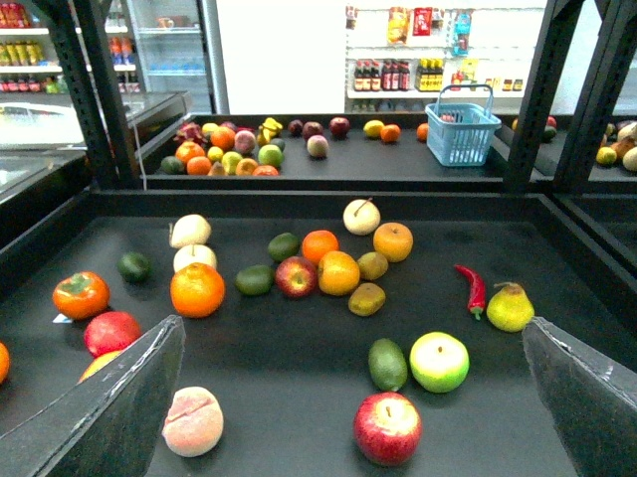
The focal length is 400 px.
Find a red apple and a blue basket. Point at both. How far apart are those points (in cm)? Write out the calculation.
Red apple: pixel (388, 424), depth ~ 46.6 cm
Blue basket: pixel (459, 143), depth ~ 146.3 cm
Gap across the image ~ 73.1 cm
Depth gap = 146.3 - 46.6 = 99.7 cm
Distance = sqrt(gap across the image**2 + depth gap**2) = sqrt(73.1**2 + 99.7**2) = 123.6 cm
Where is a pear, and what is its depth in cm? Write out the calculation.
Position in the image: (510, 308)
Edge pixels: (502, 329), (521, 286)
Apparent size = sqrt((521 - 502)**2 + (329 - 286)**2) = 47 px
Real size ~ 8.0 cm
Distance = focal length * real size / apparent size = 400 * 8.0 / 47 = 68.1 cm
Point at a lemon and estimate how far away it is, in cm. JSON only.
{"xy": [372, 128], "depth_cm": 189.1}
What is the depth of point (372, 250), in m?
0.924
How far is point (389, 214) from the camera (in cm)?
106.4
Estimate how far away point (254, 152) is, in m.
1.598
